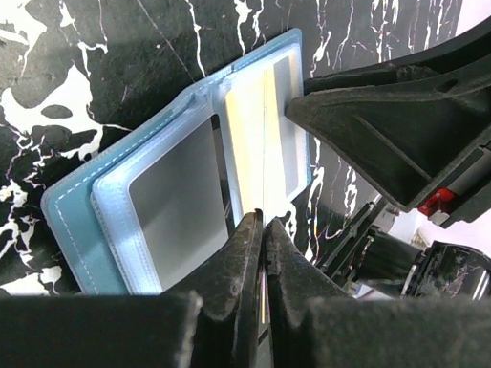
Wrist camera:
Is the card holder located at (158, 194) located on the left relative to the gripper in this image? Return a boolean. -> True
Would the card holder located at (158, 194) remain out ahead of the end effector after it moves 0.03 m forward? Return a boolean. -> False
